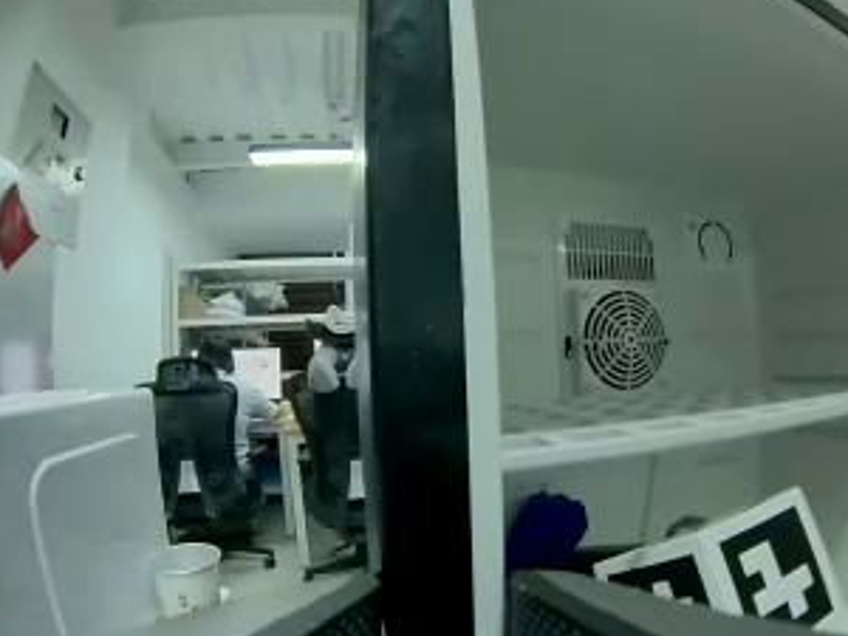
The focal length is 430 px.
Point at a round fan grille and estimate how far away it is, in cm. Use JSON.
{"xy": [626, 334], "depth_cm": 32.4}
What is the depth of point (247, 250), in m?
3.59
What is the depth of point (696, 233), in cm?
35.8
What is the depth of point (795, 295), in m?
0.33
